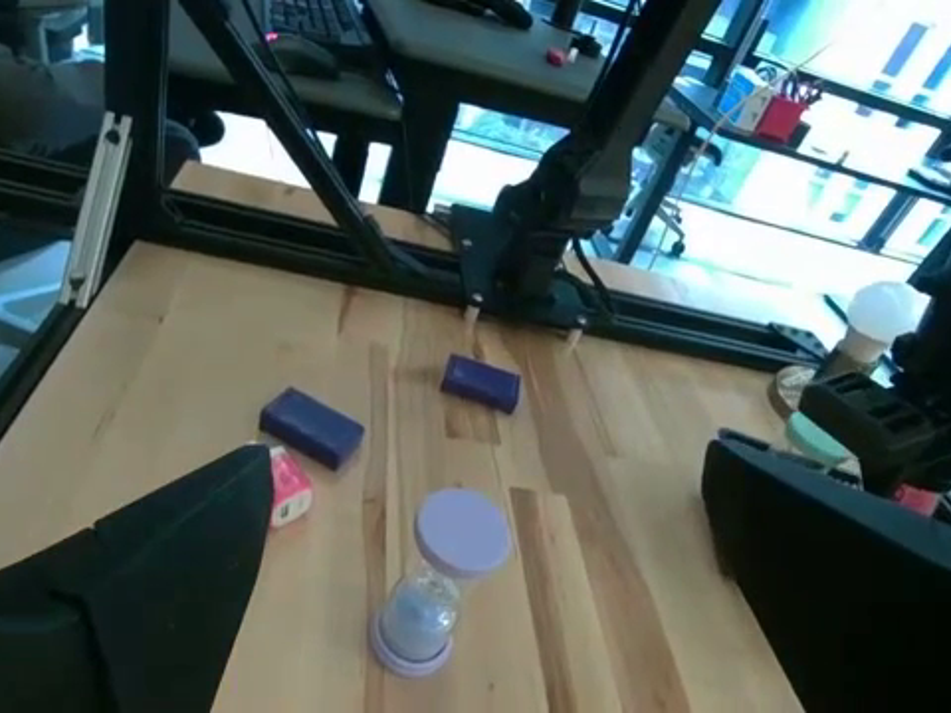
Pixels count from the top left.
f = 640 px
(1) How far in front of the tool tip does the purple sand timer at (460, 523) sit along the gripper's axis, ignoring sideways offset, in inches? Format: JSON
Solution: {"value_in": 5.8}
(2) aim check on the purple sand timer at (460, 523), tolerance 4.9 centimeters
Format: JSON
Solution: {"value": false}
